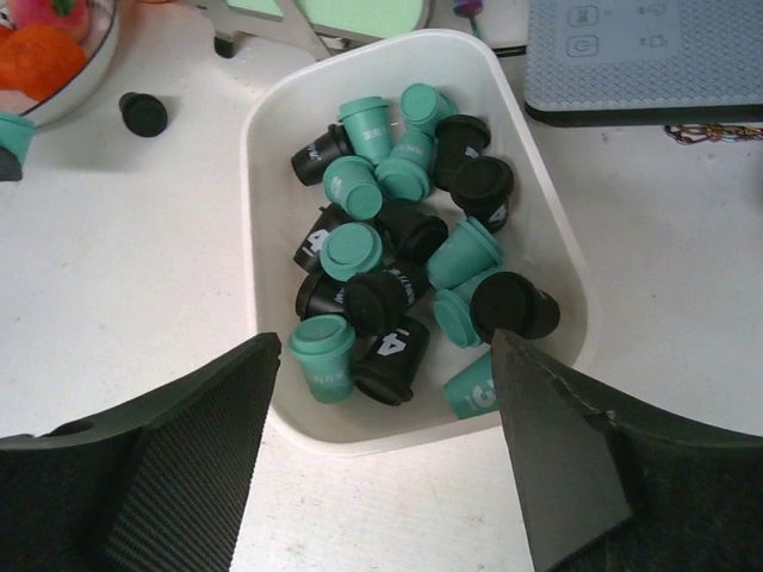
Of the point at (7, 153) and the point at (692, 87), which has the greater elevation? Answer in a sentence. Of the point at (7, 153) and the point at (692, 87), the point at (7, 153) is higher.
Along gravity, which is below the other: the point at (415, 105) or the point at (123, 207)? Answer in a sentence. The one that's lower is the point at (123, 207).
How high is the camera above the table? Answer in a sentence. The camera is 10.3 inches above the table.
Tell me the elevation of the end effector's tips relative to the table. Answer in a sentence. The fingertips are 4.9 inches off the table.
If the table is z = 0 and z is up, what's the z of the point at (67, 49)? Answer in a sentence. Measured up from the table, the point at (67, 49) is at 1.6 inches.
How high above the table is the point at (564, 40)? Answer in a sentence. The point at (564, 40) is 1.9 inches above the table.
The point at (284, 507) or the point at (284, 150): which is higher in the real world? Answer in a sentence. The one that's higher is the point at (284, 150).
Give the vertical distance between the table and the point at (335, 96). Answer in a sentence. Relative to the table, the height of the point at (335, 96) is 1.7 inches.
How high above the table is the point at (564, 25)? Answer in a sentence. Measured up from the table, the point at (564, 25) is at 1.9 inches.
